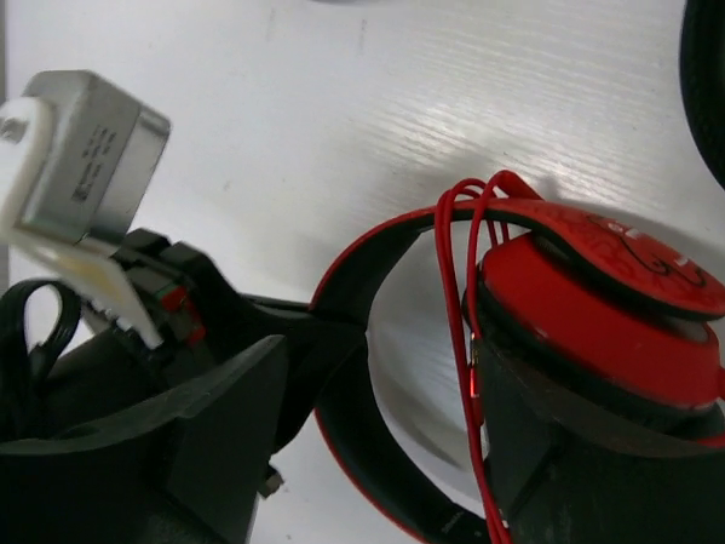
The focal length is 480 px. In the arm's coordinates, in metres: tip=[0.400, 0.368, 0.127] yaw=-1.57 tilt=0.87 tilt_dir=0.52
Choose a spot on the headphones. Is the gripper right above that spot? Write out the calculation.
Headphones: at (606, 309)
Going straight down, the gripper lands at: (492, 300)
Gap right in the picture ≈ 0.063 m
Gap up in the picture ≈ 0.015 m
Picture right, in the arm's axes = (cos(yaw), sin(yaw)) = (cos(-1.57), sin(-1.57)) = (0.001, -1.000)
Picture up, in the arm's axes = (-sin(yaw), cos(yaw)) = (1.000, 0.001)
Move = gap right × picture right + gap up × picture up = 0.063 × (0.001, -1.000) + 0.015 × (1.000, 0.001) = (0.015, -0.063) m
Target = tip + move = (0.400, 0.368) + (0.015, -0.063) = (0.415, 0.305) m
Length of the move = √(0.015² + (-0.063)²) = 0.065 m
Lined up (within 0.02 m)? 0.065 ≥ 0.02, so no
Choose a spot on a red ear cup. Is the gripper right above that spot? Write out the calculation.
Red ear cup: at (655, 356)
Going straight down, the gripper lands at: (492, 300)
Gap right in the picture ≈ 0.076 m
Gap up in the picture ≈ 0.003 m
Picture right, in the arm's axes = (cos(yaw), sin(yaw)) = (cos(-1.57), sin(-1.57)) = (0.001, -1.000)
Picture up, in the arm's axes = (-sin(yaw), cos(yaw)) = (1.000, 0.001)
Move = gap right × picture right + gap up × picture up = 0.076 × (0.001, -1.000) + 0.003 × (1.000, 0.001) = (0.003, -0.076) m
Target = tip + move = (0.400, 0.368) + (0.003, -0.076) = (0.403, 0.292) m
Length of the move = √(0.003² + (-0.076)²) = 0.076 m
Lined up (within 0.02 m)? 0.076 ≥ 0.02, so no
